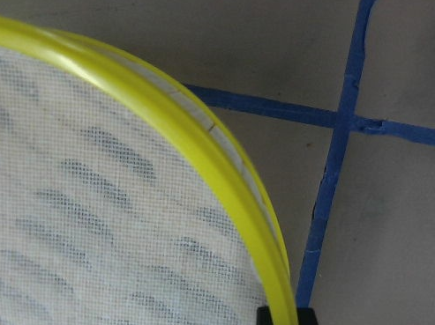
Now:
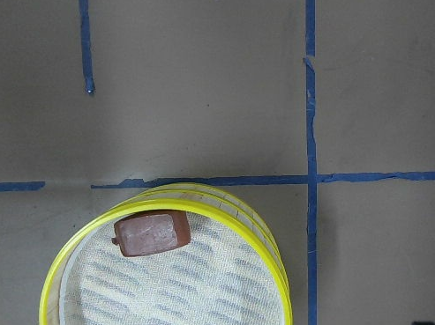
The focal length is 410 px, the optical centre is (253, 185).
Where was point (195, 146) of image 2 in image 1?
[134, 9]
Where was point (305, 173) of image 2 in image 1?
[334, 107]
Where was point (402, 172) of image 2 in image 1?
out of view
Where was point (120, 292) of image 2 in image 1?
out of view
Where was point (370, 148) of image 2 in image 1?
out of view
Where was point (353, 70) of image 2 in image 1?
out of view
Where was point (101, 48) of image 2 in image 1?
out of view
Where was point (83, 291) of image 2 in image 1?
out of view
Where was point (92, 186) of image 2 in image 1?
out of view
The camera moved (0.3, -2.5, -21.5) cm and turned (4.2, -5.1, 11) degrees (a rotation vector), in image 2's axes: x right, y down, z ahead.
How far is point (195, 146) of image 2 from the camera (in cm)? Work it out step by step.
In image 1: (134, 9)
Lens distortion: small
With the camera's turn undone = (134, 9) rotated by (-4.2, 5.1, -11) degrees = (148, 68)
Shift in y = 68 - 146 = -78 px
Pixels from centre = 68 - 185 = -117 px
Depth = (focal length × move down - pixels from centre × move ahead) / shift = (410 × (-2.5) - (-117) × (-21.5)) / (-78) = (-1025 - 2515.5) / (-78) = -3540.5 / (-78) = 45.4 cm
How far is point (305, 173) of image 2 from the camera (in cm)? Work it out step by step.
In image 1: (334, 107)
Lens distortion: small
With the camera's turn undone = (334, 107) rotated by (-4.2, 5.1, -11) degrees = (357, 119)
Shift in y = 119 - 173 = -54 px
Pixels from centre = 119 - 185 = -66 px
Depth = (focal length × move down - pixels from centre × move ahead) / shift = (410 × (-2.5) - (-66) × (-21.5)) / (-54) = (-1025 - 1419) / (-54) = -2444 / (-54) = 45.3 cm
